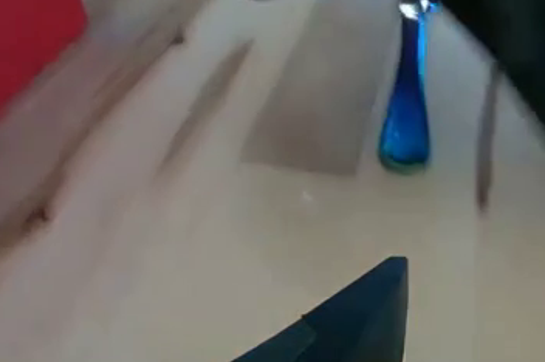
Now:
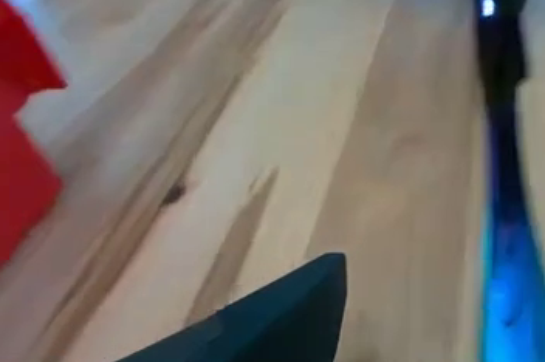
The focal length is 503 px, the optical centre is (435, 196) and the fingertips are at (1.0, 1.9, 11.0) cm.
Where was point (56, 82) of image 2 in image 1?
out of view
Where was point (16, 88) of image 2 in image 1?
out of view
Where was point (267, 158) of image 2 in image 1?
[245, 30]
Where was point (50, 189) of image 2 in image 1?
[83, 20]
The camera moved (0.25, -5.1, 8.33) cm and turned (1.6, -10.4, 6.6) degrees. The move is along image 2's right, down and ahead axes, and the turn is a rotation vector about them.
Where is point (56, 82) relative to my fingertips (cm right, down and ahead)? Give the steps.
Same point in image 1: out of view, so can't triangulate
Depth ≈ 15.1 cm
Right of the camera = (x − centre x) × depth ÷ focal length = (56 − 435) × 15.1 ÷ 503 = -11.4 cm
Down from the camera = (y − centre y) × depth ÷ focal length = (82 − 196) × 15.1 ÷ 503 = -3.4 cm
Offset = (right, down, depth) − fingertips = (-11.4, -3.4, 15.1) − (1.0, 1.9, 11.0) = (-12.4, -5.3, 4.1) cm
Would closing now pinch that exact spot? no
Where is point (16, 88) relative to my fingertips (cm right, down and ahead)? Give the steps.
Same point in image 1: out of view, so can't triangulate
Depth ≈ 14.2 cm
Right of the camera ≈ -12.0 cm
Down from the camera ≈ -3.1 cm
Offset = (right, down, depth) − fingertips = (-12.0, -3.1, 14.2) − (1.0, 1.9, 11.0) = (-13.0, -5.0, 3.2) cm
Would closing now pinch that exact spot? no
